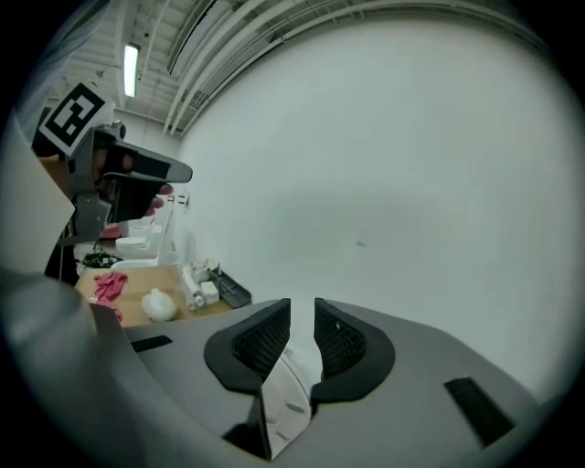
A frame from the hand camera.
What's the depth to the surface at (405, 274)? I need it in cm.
About 26.9 cm
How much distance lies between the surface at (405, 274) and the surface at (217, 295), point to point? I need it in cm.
About 72.0 cm
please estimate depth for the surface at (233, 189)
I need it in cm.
About 70.2 cm
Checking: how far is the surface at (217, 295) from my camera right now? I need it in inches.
About 22.2 in
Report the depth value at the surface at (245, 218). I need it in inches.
About 24.5 in
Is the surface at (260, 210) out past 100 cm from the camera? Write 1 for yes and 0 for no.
0
